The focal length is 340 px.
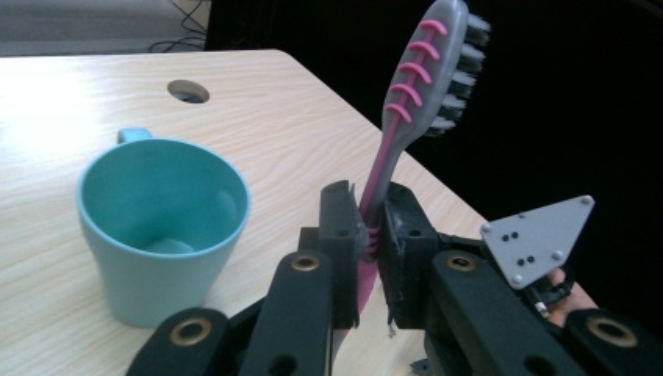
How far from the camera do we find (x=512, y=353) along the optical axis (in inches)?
1.97

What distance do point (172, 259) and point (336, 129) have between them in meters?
0.38

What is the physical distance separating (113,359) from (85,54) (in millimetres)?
1673

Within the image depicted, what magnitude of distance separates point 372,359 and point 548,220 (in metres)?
0.17

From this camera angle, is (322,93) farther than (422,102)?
Yes

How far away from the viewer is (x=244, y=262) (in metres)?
0.29

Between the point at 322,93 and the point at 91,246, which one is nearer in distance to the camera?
the point at 91,246

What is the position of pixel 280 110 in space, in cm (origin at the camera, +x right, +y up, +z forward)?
(-7.3, 11.1, 48.3)

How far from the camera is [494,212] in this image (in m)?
1.05

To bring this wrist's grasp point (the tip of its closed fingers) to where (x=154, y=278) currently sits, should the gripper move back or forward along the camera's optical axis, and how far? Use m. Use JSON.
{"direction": "forward", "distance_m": 0.057}

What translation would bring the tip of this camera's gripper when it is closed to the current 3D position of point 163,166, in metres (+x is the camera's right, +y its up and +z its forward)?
(-0.120, 0.021, 0.107)

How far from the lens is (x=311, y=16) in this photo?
1248 mm

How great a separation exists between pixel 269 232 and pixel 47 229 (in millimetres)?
167

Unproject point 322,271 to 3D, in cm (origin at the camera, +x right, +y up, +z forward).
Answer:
(-0.2, -1.7, 6.9)

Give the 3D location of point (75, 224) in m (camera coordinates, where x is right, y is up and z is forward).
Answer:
(-0.191, -0.027, 0.252)

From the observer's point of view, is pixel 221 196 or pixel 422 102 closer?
pixel 422 102

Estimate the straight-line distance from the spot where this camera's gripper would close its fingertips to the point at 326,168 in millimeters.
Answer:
321

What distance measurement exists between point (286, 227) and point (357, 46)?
0.98 metres

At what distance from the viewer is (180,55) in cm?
47.2

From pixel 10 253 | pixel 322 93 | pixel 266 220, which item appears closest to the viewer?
pixel 10 253

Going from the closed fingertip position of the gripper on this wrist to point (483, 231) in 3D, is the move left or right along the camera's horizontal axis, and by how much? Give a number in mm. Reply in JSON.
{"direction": "right", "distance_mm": 108}

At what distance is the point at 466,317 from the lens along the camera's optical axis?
0.06 meters

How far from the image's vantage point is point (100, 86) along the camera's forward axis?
0.36 m

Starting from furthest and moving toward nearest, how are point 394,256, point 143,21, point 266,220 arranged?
1. point 143,21
2. point 266,220
3. point 394,256

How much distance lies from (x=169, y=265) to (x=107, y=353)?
0.10 meters

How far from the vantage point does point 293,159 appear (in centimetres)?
41.7

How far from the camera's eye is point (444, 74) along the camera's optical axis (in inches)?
3.16
